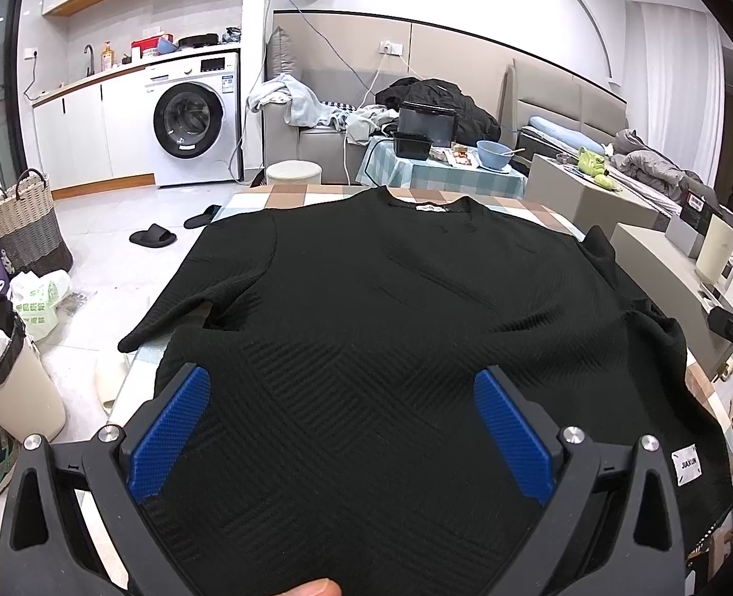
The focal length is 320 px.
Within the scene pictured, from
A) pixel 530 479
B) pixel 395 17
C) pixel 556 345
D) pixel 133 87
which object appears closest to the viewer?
pixel 530 479

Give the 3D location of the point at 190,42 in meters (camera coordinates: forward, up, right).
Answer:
(1.774, 2.244, -1.497)

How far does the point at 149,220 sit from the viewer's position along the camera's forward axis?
191.5cm

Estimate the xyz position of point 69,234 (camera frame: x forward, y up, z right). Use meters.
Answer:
(1.661, 0.461, -2.357)

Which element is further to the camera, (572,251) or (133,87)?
(133,87)

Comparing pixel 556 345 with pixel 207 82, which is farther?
pixel 207 82

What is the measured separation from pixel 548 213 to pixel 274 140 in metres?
1.917

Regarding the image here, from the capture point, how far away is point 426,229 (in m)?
0.611

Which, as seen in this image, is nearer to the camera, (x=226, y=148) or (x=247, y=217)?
(x=247, y=217)

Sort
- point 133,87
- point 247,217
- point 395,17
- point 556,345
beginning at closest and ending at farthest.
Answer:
point 556,345 < point 247,217 < point 133,87 < point 395,17

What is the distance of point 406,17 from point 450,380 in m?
3.675

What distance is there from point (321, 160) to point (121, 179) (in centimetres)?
210.0

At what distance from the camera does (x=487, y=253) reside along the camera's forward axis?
56.9 centimetres

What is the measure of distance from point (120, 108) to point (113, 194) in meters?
0.874

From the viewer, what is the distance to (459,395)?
311mm

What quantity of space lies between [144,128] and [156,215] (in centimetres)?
99.9

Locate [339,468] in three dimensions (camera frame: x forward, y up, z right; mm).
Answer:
(245, -148, -20)

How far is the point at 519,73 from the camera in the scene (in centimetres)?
269.4

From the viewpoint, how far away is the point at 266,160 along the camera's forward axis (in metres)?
2.115

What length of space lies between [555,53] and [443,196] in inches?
157.96

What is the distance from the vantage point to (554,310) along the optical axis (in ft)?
1.492

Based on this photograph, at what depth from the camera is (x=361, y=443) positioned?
264mm

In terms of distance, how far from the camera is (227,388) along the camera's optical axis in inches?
10.36
